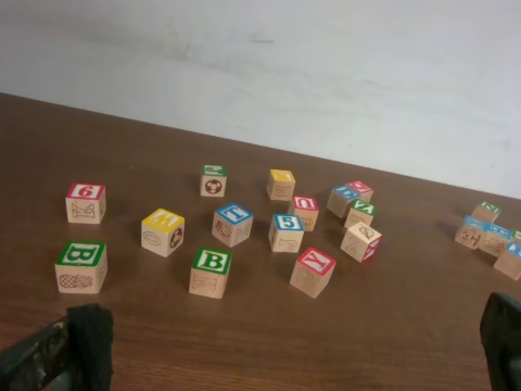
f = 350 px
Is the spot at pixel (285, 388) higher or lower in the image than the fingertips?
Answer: Lower
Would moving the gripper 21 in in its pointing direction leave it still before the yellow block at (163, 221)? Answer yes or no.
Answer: No
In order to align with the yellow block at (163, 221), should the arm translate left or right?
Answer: left
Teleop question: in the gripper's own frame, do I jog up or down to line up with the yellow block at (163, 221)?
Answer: Down
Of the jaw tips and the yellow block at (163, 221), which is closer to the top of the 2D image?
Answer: The yellow block at (163, 221)
